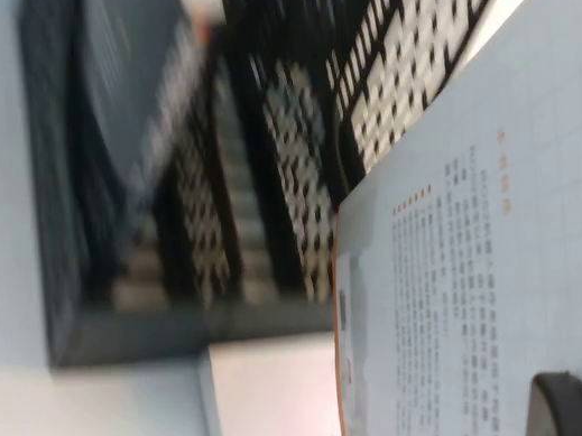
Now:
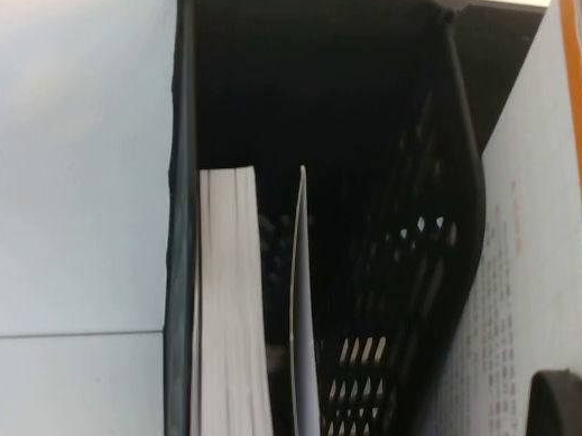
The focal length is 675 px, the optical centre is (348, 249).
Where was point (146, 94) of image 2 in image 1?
out of view
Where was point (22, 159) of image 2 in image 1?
out of view
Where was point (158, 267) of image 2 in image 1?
out of view
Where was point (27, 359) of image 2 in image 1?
out of view
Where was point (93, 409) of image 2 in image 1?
out of view
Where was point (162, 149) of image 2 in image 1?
out of view
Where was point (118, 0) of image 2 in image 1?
out of view
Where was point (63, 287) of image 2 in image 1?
out of view
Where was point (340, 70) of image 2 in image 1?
out of view
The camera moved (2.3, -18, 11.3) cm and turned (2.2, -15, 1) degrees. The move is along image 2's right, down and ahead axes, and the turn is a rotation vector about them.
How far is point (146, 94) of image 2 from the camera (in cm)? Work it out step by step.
In image 1: out of view, so can't triangulate
Estimated depth ~ 23.4 cm
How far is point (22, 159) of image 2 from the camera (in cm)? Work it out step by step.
In image 1: out of view, so can't triangulate
Estimated depth ~ 26.5 cm
